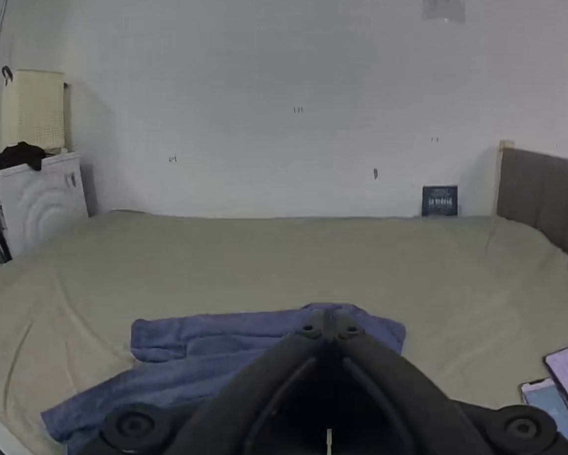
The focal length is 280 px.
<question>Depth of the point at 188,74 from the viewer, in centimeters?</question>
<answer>Approximately 116.4 centimeters.</answer>
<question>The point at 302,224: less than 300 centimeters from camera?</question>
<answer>yes</answer>
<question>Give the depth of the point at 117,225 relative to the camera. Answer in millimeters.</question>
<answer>It's roughly 1168 millimeters from the lens.</answer>
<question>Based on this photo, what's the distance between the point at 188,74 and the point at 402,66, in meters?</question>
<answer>It's about 0.984 meters.</answer>
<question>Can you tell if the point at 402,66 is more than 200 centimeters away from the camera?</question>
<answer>no</answer>
